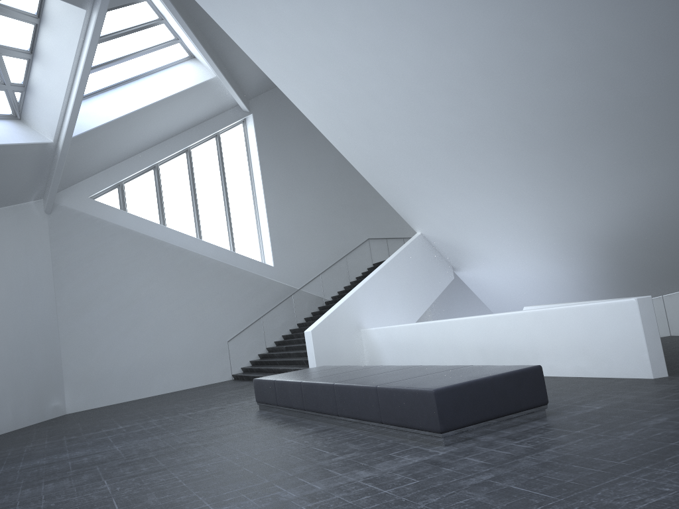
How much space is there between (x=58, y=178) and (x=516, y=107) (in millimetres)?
12037

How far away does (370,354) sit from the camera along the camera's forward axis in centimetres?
1467

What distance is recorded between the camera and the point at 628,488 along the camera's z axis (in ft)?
12.8

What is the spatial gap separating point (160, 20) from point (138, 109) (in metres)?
2.56

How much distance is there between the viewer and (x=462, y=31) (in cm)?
898

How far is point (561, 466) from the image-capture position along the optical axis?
4.62 m

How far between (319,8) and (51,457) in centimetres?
868

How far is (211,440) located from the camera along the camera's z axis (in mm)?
8269

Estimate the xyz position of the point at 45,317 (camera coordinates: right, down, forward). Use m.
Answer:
(-7.85, 1.69, 15.71)

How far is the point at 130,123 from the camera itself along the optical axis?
56.6 ft

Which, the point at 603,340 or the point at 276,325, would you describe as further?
the point at 276,325

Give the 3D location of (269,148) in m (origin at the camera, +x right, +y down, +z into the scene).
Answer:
(-2.67, -4.03, 22.42)

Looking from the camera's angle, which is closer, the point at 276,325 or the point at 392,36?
the point at 392,36

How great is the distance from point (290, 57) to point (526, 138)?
5.53 meters

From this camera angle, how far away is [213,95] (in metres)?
19.8

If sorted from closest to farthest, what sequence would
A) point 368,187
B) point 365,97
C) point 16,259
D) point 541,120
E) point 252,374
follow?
point 541,120 → point 365,97 → point 16,259 → point 252,374 → point 368,187

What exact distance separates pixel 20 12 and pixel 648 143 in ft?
41.1

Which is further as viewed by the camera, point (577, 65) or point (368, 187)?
point (368, 187)

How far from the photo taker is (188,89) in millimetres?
18370

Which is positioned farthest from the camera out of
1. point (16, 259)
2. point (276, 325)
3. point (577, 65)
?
point (276, 325)

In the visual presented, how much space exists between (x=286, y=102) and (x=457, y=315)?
11462mm

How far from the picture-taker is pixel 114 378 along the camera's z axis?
17.0 meters

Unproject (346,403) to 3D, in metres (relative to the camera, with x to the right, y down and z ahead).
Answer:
(0.09, 1.93, 7.59)
